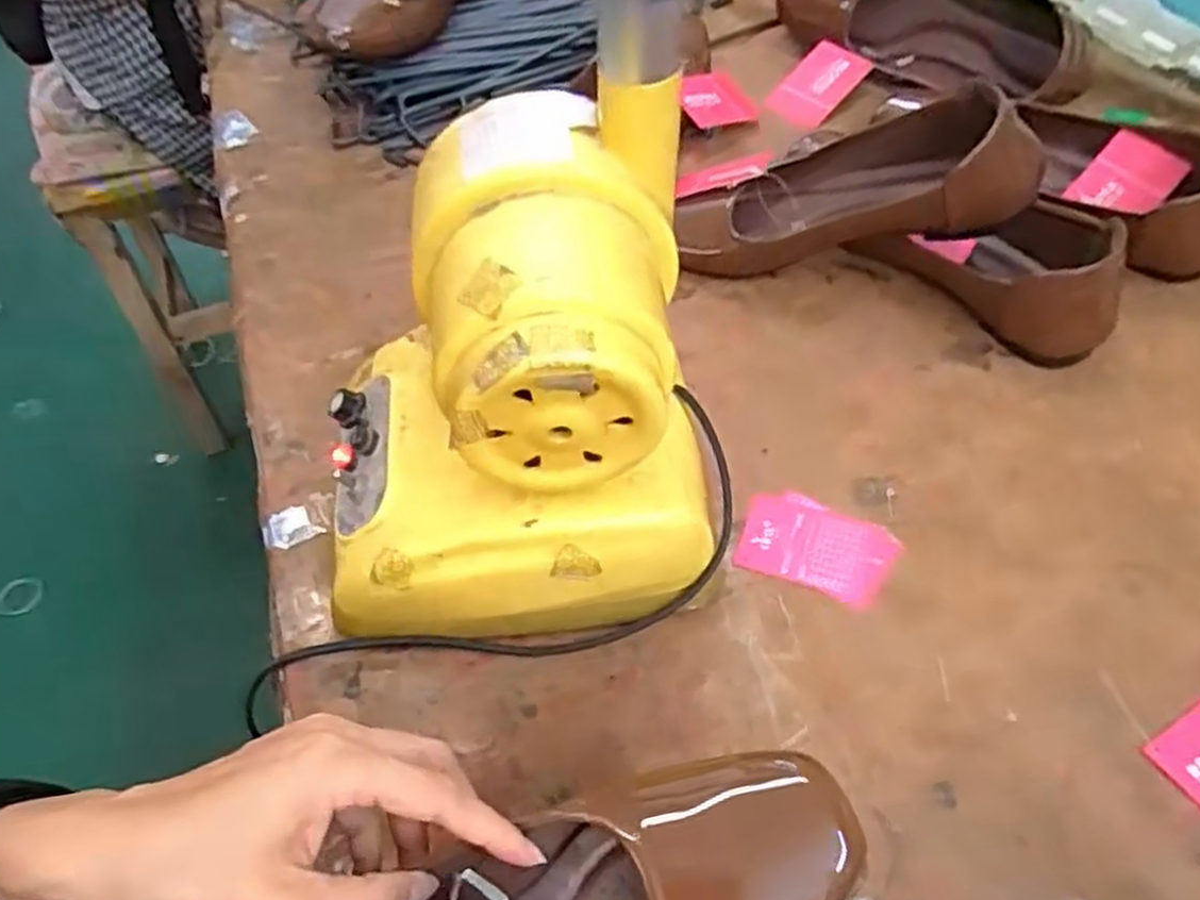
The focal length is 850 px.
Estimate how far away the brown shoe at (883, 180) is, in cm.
55.7
